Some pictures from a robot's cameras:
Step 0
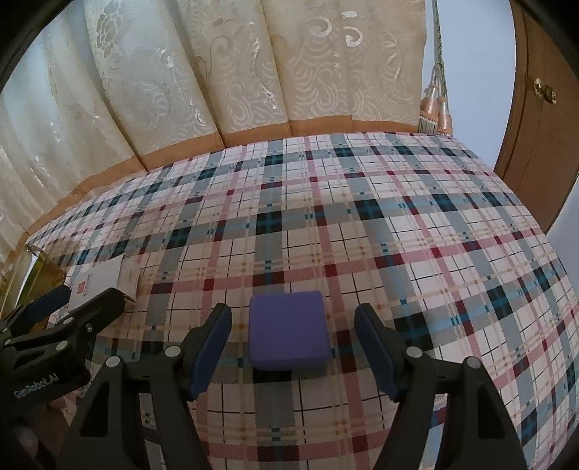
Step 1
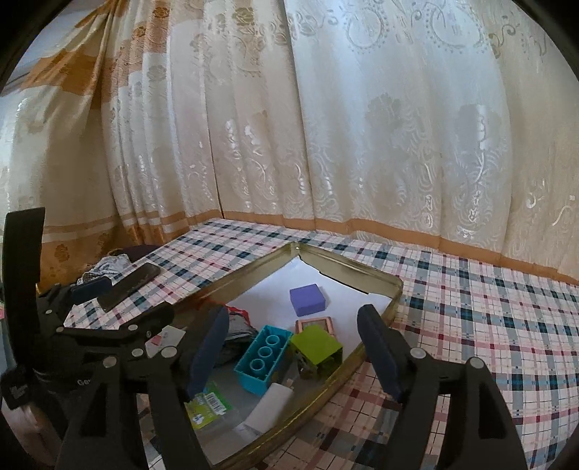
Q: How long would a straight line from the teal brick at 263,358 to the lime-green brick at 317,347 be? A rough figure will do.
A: Roughly 5 centimetres
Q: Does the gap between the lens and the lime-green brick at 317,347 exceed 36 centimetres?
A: No
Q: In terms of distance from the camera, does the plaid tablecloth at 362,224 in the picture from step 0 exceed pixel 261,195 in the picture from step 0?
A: No
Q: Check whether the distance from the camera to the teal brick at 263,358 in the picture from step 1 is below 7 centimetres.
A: No
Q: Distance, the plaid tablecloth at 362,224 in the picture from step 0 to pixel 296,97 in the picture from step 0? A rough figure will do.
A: Roughly 20 centimetres
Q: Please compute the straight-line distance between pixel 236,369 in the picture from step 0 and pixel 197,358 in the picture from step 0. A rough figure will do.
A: Roughly 5 centimetres
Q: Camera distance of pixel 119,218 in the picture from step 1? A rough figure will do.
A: Roughly 96 centimetres
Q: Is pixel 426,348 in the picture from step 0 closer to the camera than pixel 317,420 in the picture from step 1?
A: Yes
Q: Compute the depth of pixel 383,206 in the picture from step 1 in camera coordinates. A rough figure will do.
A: Roughly 43 centimetres
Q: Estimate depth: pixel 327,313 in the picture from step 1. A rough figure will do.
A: Roughly 28 centimetres
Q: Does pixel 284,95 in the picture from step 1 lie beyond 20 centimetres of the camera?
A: Yes
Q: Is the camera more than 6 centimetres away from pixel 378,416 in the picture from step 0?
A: Yes
